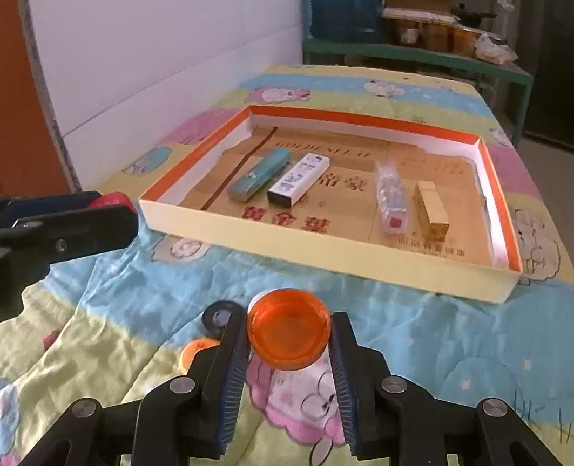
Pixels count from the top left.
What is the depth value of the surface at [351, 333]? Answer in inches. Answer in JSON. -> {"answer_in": 4.1}
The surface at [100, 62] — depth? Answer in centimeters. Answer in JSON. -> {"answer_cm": 30.8}
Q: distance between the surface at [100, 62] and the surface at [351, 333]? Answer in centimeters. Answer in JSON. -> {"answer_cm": 39.1}
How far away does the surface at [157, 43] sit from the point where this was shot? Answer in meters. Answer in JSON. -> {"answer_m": 0.389}
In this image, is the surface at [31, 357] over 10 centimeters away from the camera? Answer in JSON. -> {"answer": true}
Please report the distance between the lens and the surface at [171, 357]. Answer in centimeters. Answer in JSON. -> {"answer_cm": 18.8}
